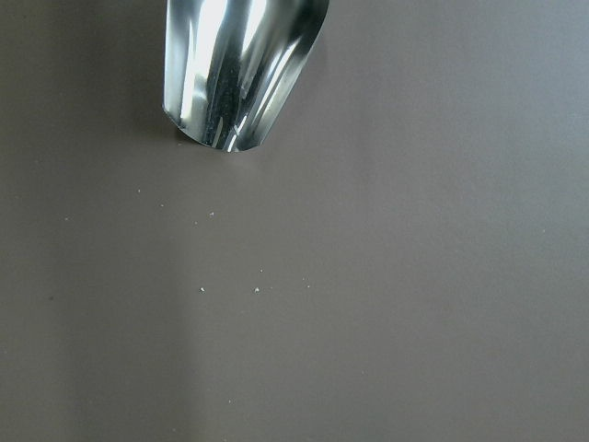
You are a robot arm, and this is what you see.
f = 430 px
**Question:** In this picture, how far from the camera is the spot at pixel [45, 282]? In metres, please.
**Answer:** Maybe 0.301 metres.

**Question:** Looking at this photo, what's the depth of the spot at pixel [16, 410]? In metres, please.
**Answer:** Close to 0.308 metres.

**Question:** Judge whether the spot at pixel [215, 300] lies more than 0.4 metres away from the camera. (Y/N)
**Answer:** N

